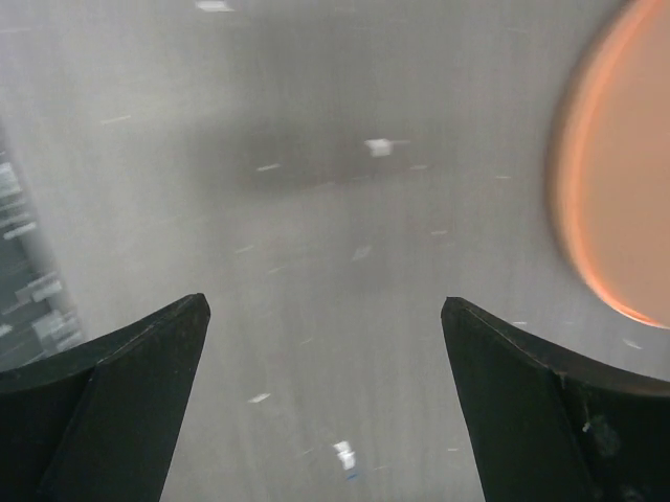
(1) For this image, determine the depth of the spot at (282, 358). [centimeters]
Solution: approx. 27.6cm
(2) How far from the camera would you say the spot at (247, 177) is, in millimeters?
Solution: approx. 227mm
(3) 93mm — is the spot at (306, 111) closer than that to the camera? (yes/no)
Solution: no
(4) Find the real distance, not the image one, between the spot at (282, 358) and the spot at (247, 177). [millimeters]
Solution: approx. 123mm
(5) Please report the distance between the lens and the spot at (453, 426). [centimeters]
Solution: approx. 33.1cm
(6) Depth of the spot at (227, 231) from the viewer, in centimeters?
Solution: approx. 23.7cm
